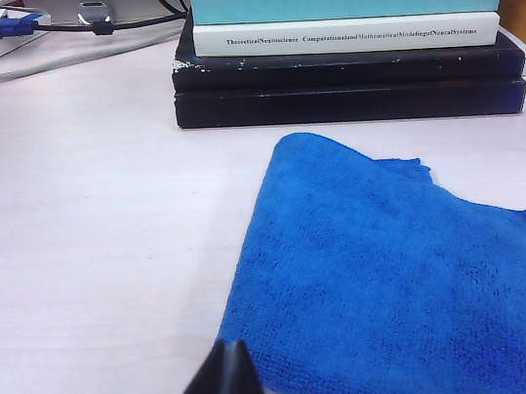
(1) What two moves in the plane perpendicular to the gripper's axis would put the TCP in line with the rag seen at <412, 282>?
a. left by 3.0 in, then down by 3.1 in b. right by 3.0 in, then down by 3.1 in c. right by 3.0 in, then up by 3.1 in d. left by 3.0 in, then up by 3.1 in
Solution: b
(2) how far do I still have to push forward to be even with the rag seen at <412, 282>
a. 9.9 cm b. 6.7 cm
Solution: a
